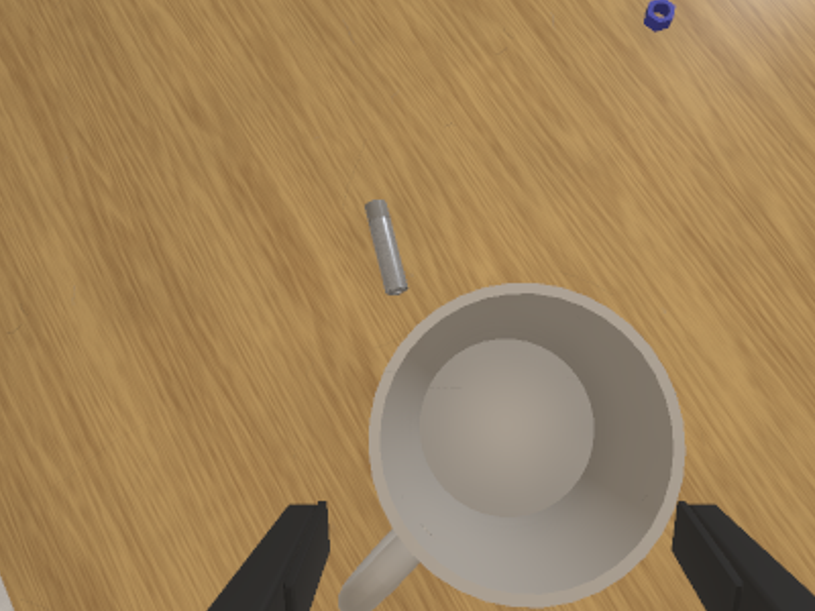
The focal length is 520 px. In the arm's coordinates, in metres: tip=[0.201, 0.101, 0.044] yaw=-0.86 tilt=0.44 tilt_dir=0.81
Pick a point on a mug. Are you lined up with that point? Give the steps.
Mug: pixel (520, 451)
Where the gripper would land: (490, 465)
Gap right in the picture ≈ 0.013 m
Gap up in the picture ≈ 0.006 m
Picture right, in the arm's axes = (cos(yaw), sin(yaw)) = (cos(-0.86), sin(-0.86)) = (0.652, -0.758)
Picture up, in the arm's axes = (-sin(yaw), cos(yaw)) = (0.758, 0.652)
Move = gap right · picture right + gap up · picture up = 0.013 · (0.652, -0.758) + 0.006 · (0.758, 0.652) = (0.013, -0.006) m
Goal = tip + move = (0.201, 0.101) + (0.013, -0.006) = (0.214, 0.095) m
Length of the move = √(0.013² + (-0.006)²) = 0.014 m
Lined up (within 0.02 m)? 0.014 < 0.02, so yes
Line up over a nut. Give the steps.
Nut: pixel (661, 9)
Where the gripper would land: (490, 465)
Gap right in the picture ≈ 0.088 m
Gap up in the picture ≈ 0.223 m
Picture right, in the arm's axes = (cos(yaw), sin(yaw)) = (cos(-0.86), sin(-0.86)) = (0.652, -0.758)
Picture up, in the arm's axes = (-sin(yaw), cos(yaw)) = (0.758, 0.652)
Move = gap right · picture right + gap up · picture up = 0.088 · (0.652, -0.758) + 0.223 · (0.758, 0.652) = (0.226, 0.079) m
Goal = tip + move = (0.201, 0.101) + (0.226, 0.079) = (0.427, 0.180) m
Length of the move = √(0.226² + 0.079²) = 0.239 m
Lined up before the move (within 0.02 m)? 0.239 ≥ 0.02, so no
